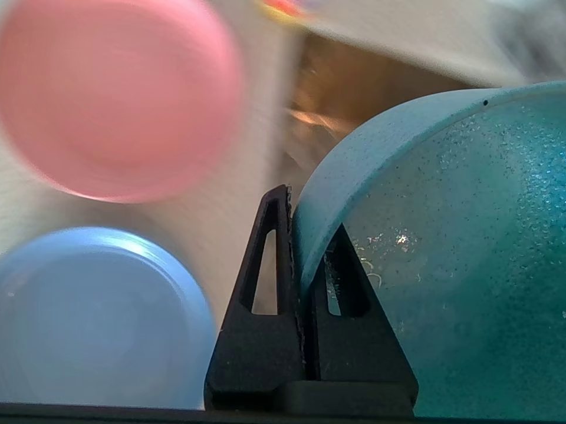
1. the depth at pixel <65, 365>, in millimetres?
about 314 mm
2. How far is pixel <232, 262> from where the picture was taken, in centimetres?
about 35.4 cm
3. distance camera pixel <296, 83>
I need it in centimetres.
about 39.7 cm
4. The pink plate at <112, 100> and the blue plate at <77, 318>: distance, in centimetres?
about 19.7 cm
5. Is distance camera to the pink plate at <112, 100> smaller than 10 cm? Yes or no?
no
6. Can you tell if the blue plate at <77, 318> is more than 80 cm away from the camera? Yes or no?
no
